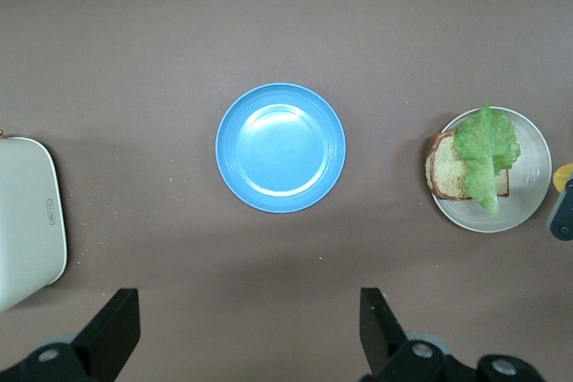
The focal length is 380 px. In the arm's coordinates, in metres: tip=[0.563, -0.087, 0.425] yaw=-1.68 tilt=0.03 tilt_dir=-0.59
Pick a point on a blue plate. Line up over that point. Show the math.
Blue plate: at (281, 147)
Where the gripper would land: (265, 176)
Gap right in the picture ≈ 0.026 m
Gap up in the picture ≈ 0.045 m
Picture right, in the arm's axes = (cos(yaw), sin(yaw)) = (cos(-1.68), sin(-1.68)) = (-0.109, -0.994)
Picture up, in the arm's axes = (-sin(yaw), cos(yaw)) = (0.994, -0.109)
Move = gap right × picture right + gap up × picture up = 0.026 × (-0.109, -0.994) + 0.045 × (0.994, -0.109) = (0.042, -0.031) m
Target = tip + move = (0.563, -0.087) + (0.042, -0.031) = (0.605, -0.118) m
Length of the move = √(0.042² + (-0.031)²) = 0.052 m
Lined up before moving (within 0.02 m)? 0.052 ≥ 0.02, so no
